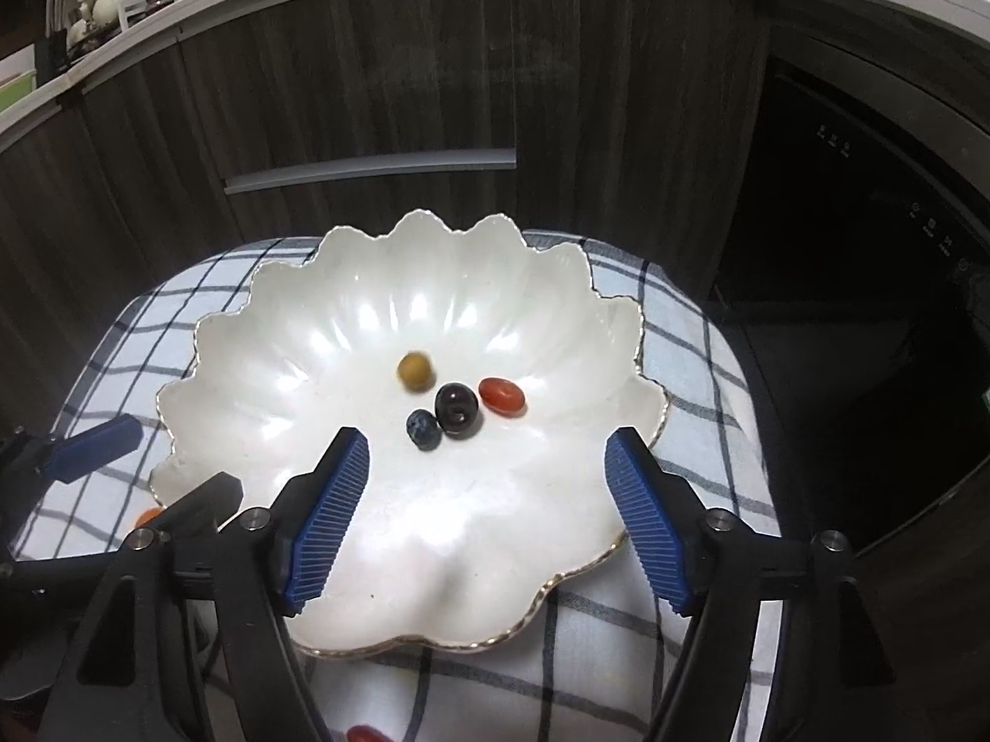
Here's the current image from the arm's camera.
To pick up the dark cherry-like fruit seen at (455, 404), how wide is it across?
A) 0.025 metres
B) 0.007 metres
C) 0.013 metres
A)
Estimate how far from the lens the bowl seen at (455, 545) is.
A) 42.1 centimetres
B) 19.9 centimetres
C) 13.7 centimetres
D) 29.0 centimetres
B)
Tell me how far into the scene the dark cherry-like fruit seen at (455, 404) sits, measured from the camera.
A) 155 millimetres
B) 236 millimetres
B)
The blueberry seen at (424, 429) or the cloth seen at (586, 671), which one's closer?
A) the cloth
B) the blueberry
A)
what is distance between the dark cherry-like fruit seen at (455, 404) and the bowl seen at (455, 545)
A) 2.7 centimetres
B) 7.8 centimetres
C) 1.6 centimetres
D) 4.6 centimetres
B)
